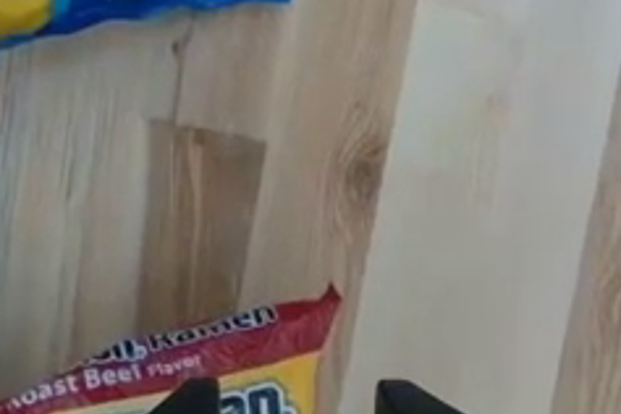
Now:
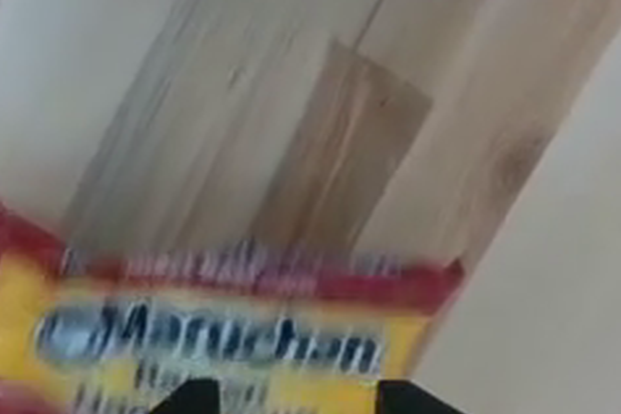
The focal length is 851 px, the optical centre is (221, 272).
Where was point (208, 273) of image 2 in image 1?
[93, 380]
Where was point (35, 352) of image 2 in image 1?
out of view
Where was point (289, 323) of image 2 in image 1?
hidden
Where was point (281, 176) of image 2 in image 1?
[147, 261]
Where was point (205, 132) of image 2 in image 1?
[60, 245]
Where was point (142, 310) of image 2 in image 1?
out of view
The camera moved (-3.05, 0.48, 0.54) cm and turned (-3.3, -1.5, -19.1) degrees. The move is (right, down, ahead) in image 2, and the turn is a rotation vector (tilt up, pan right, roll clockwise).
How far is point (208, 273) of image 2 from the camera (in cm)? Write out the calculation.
Match in image 1: (93, 380)
Lens distortion: small
With the camera's turn undone = (93, 380) rotated by (3.3, 1.5, 19.1) degrees = (96, 287)
Disparity in x = 96 − 208 = -112 px
Pixels from centre = 96 − 221 = -125 px
Depth = (focal length × move right − pixels from centre × move ahead) / disparity = (851 × (-3.05) − (-125) × 0.54) / (-112) = (-2595.55 − (-67.5)) / (-112) = -2528.05 / (-112) = 22.6 cm
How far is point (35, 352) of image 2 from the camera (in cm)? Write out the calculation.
Match in image 1: out of view, so can't triangulate
Depth by eye ≈ 22.3 cm
